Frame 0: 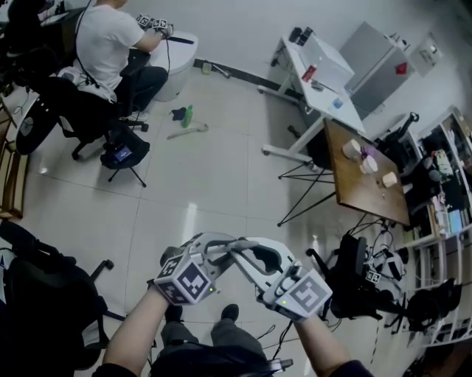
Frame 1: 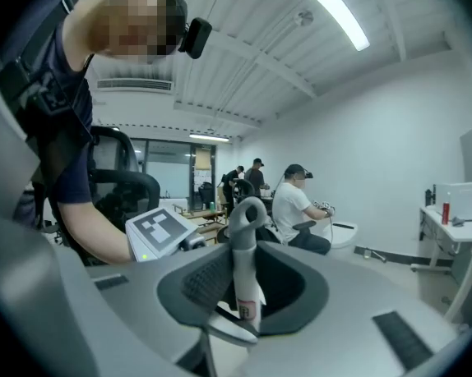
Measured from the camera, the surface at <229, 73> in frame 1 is 1.6m away.
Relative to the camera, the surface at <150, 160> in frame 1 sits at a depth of 3.7m.
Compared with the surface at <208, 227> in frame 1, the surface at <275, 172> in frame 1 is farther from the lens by 1.1m.
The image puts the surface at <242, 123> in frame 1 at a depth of 3.0m.
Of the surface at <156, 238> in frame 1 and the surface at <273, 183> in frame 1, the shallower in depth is the surface at <156, 238> in frame 1.
